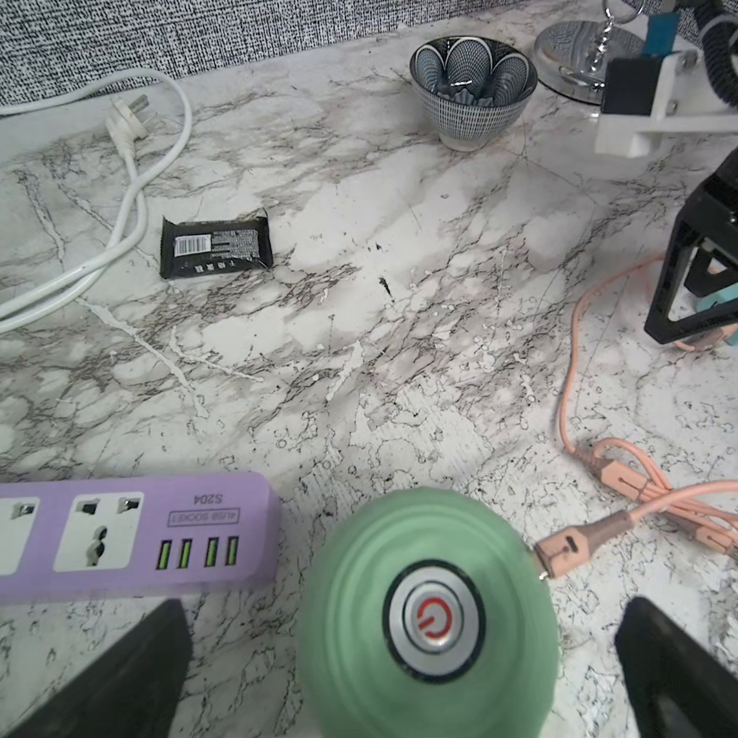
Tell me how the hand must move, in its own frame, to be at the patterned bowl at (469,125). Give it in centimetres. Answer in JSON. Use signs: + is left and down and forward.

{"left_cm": -6.3, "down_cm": -9.8, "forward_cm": 34.9}

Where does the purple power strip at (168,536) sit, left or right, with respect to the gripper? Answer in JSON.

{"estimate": "left"}

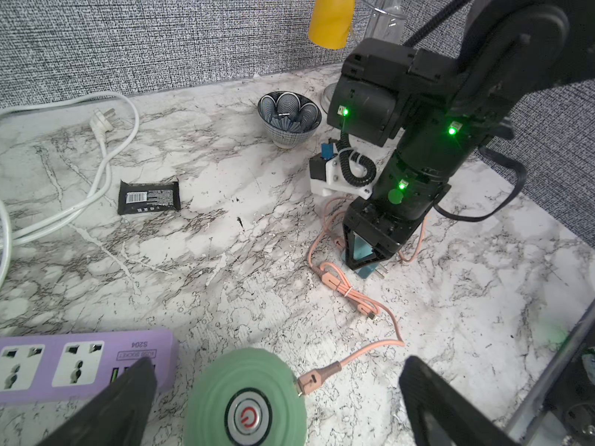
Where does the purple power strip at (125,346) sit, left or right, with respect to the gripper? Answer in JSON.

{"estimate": "left"}

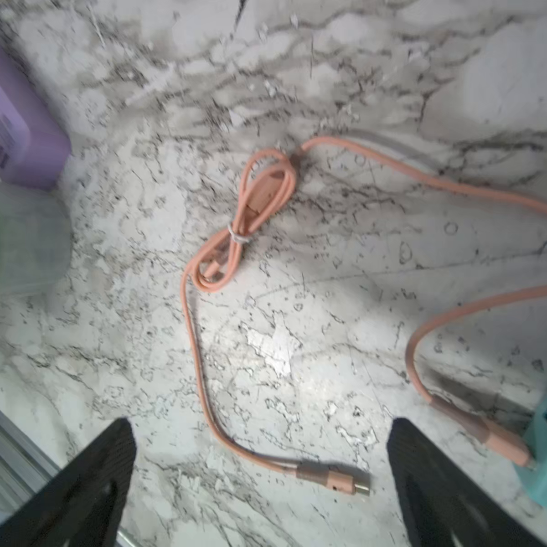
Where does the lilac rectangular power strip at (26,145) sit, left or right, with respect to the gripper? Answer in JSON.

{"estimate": "left"}

